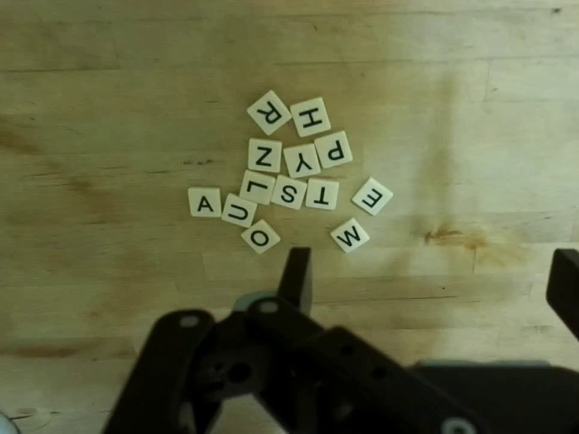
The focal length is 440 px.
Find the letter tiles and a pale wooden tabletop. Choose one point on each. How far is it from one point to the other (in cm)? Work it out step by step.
Letter tiles: pixel (302, 160), depth ~ 25.8 cm
Pale wooden tabletop: pixel (560, 132), depth ~ 25.5 cm
Gap across the image ~ 14.9 cm
Depth gap = 25.8 - 25.5 = 0.3 cm
Straight-line distance = sqrt(gap across the image**2 + depth gap**2) = sqrt(14.9**2 + 0.3**2) = 14.9 cm
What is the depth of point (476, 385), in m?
0.09
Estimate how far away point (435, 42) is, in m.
0.23
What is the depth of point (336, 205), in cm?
27.6
